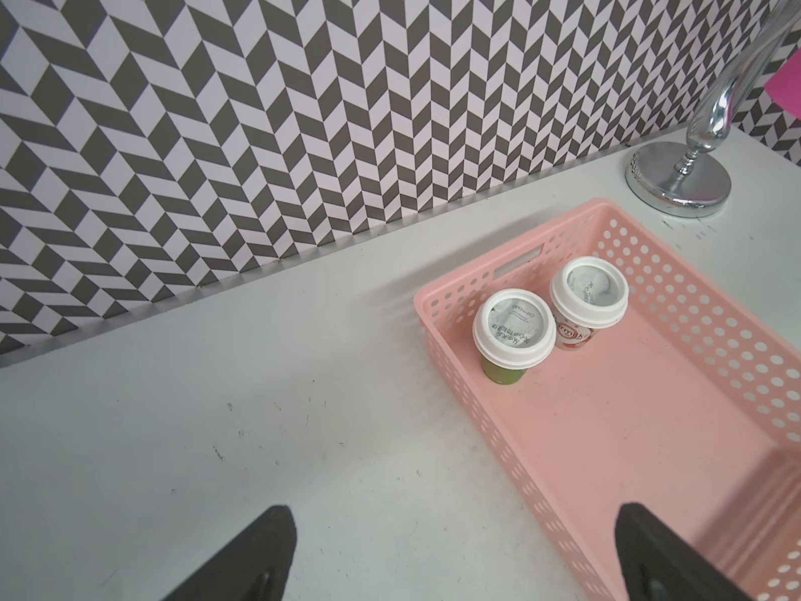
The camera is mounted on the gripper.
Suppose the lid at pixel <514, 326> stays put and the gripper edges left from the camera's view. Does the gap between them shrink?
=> No
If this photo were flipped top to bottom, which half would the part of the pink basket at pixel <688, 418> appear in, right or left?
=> Right
